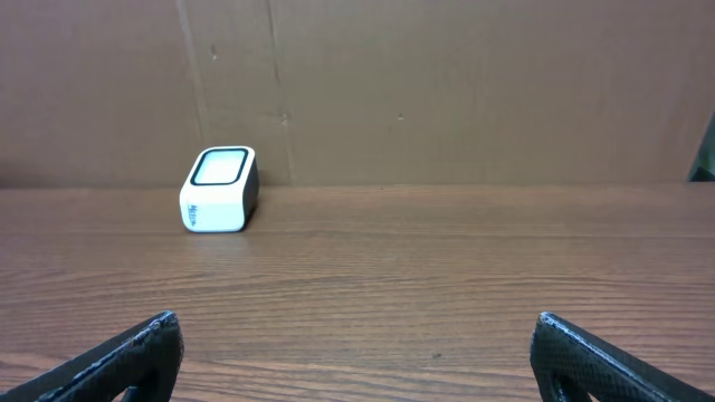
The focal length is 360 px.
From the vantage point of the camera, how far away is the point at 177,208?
0.597 m

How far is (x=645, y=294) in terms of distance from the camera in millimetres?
366

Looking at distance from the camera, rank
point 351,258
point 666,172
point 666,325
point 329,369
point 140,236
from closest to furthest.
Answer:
point 329,369
point 666,325
point 351,258
point 140,236
point 666,172

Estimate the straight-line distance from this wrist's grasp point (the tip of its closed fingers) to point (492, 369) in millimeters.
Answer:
253

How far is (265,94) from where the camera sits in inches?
23.61

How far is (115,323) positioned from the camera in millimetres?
359

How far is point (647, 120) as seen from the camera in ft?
1.881

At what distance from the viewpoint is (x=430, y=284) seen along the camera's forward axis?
0.395m

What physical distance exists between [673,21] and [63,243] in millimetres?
924

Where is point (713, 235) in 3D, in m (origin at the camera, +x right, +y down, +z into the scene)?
(0.462, 0.046, 0.463)

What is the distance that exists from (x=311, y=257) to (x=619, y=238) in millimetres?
396

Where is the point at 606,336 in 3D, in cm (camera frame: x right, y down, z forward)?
(22.4, 12.2, 31.9)

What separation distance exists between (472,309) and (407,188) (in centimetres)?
30.0

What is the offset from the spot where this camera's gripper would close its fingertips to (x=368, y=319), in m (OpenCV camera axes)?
(0.014, 0.082, 0.255)

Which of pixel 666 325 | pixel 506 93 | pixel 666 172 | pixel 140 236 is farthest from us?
pixel 666 172

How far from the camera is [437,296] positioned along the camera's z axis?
0.376 meters

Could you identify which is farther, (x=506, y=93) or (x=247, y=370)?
(x=506, y=93)

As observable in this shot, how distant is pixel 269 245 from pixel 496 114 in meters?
0.409

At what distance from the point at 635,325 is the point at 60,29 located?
2.849 ft

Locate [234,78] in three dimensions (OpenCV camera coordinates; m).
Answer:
(-0.197, -0.198, 0.593)

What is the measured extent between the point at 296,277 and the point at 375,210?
189 millimetres

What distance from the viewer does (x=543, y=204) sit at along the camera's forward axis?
21.74 inches

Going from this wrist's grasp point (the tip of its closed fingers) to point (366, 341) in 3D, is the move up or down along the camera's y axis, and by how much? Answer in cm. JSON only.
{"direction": "down", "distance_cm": 9.3}

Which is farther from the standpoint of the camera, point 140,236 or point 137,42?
point 137,42

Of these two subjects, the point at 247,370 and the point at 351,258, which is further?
the point at 351,258

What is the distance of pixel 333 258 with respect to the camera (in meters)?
0.447

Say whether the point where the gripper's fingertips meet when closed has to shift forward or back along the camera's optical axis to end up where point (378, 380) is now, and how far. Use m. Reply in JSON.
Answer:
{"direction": "forward", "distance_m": 0.195}
